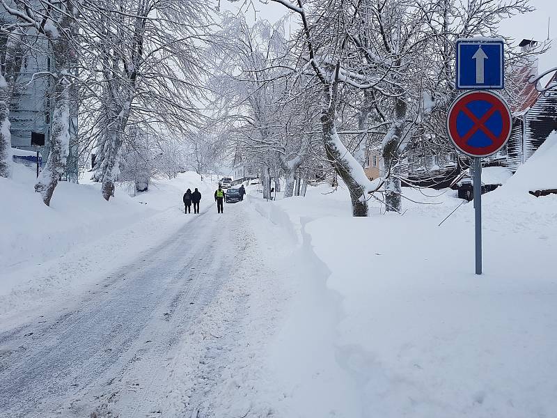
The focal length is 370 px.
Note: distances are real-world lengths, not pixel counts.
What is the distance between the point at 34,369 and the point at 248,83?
67.0ft

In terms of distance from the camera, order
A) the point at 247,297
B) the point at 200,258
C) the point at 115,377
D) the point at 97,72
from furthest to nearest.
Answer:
1. the point at 97,72
2. the point at 200,258
3. the point at 247,297
4. the point at 115,377

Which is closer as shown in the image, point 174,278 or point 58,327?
point 58,327

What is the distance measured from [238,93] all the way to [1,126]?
14585mm

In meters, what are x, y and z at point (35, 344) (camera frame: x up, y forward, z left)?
(-1.41, 3.90, 2.54)

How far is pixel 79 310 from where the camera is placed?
16.2ft

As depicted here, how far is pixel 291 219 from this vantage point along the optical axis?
12.6m

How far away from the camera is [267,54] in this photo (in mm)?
23484

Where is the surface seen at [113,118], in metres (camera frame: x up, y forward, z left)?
(3.71, 15.38, 6.80)

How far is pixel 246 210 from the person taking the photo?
25375 mm

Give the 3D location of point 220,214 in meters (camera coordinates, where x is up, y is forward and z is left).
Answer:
(-0.30, 21.56, 3.35)

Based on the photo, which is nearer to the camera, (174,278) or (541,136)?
(174,278)

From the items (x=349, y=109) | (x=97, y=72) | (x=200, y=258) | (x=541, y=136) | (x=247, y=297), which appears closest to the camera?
(x=247, y=297)

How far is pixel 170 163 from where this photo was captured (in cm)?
4394

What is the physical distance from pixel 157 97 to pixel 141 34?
4.48m

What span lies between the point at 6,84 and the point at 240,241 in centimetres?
858

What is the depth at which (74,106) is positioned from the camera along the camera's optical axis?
13.4 m

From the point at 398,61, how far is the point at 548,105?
17.5 meters

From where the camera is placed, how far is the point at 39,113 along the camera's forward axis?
621 inches

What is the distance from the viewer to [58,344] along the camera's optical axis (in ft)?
12.8

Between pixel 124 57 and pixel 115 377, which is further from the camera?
pixel 124 57

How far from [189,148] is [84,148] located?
932 cm

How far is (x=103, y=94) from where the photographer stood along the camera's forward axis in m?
13.9
